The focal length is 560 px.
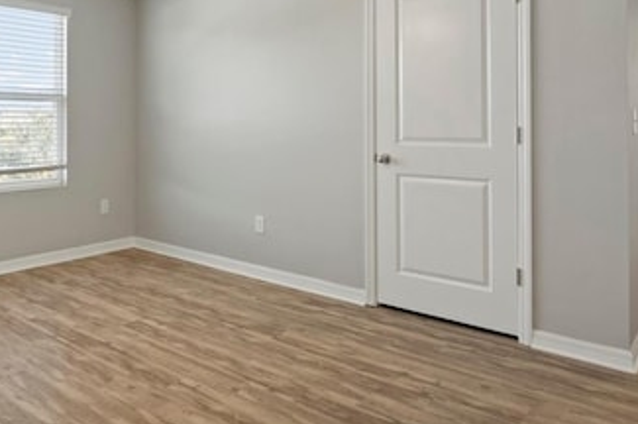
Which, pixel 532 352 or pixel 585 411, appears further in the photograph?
pixel 532 352

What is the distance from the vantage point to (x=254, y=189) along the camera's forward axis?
14.4 feet

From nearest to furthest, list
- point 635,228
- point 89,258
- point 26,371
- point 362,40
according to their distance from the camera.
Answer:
point 26,371, point 635,228, point 362,40, point 89,258

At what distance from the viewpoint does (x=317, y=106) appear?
3973 mm

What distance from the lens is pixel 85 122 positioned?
15.4ft

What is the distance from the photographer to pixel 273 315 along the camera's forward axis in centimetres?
363

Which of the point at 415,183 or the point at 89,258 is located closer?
the point at 415,183

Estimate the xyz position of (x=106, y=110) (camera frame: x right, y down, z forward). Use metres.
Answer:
(-1.95, -0.92, 4.88)

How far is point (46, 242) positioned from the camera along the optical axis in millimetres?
4521

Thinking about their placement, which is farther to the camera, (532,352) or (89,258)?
(89,258)

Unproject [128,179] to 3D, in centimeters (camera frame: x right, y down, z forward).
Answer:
(-182, -30, 515)

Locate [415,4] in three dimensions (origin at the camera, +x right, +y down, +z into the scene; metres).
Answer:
(0.58, -1.28, 3.43)

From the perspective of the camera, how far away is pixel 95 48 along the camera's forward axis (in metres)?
4.67

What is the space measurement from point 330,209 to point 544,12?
1.78 metres

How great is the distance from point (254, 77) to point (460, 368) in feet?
8.15

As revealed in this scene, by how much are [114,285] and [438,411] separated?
8.13 feet

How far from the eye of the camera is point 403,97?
3564mm

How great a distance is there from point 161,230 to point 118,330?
6.34 feet

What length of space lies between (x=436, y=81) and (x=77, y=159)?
3.10 m

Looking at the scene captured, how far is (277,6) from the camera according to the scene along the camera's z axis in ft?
13.3

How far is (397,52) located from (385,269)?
138 cm

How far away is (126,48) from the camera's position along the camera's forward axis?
494cm

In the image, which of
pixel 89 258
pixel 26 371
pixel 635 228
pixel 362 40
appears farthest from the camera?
pixel 89 258
